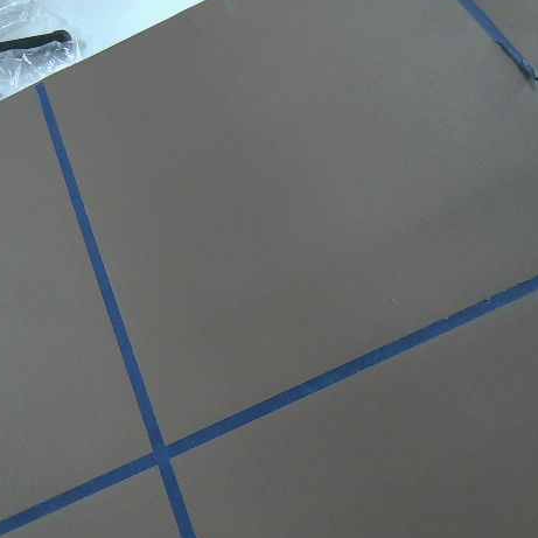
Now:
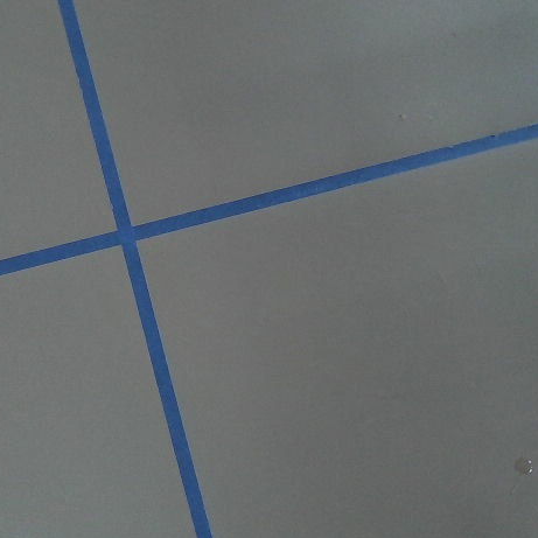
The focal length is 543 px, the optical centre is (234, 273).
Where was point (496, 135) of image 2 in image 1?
[488, 299]
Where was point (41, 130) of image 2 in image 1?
[86, 373]
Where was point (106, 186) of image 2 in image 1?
[141, 412]
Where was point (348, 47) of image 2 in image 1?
[329, 253]
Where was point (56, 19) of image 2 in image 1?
[92, 283]
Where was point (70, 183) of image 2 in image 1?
[111, 415]
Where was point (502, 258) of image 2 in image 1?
[531, 418]
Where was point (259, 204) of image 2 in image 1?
[276, 406]
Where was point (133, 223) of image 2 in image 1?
[166, 442]
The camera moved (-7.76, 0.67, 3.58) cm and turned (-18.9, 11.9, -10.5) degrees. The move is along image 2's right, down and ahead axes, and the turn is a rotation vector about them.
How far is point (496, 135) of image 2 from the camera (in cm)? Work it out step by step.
Match in image 1: (488, 299)
Lens distortion: small
Corrected for the turn = (488, 299) rotated by (18.9, -11.9, 10.5) degrees = (373, 156)
Parallax in x = 373 - 496 = -123 px
Pixels from centre = 373 - 234 = 139 px
Depth = (focal length * move right - pixels from centre * move ahead) / parallax = (543 * (-7.76) - 139 * 3.58) / (-123) = (-4213.68 - 497.62) / (-123) = -4711.3 / (-123) = 38.3 cm
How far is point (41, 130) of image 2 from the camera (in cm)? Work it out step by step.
Match in image 1: (86, 373)
Lens distortion: small
Corrected for the turn = (86, 373) rotated by (18.9, -11.9, 10.5) degrees = (-46, 151)
Parallax in x = -46 - 41 = -87 px
Pixels from centre = -46 - 234 = -280 px
Depth = (focal length * move right - pixels from centre * move ahead) / parallax = (543 * (-7.76) - (-280) * 3.58) / (-87) = (-4213.68 - (-1002.4)) / (-87) = -3211.28 / (-87) = 36.9 cm
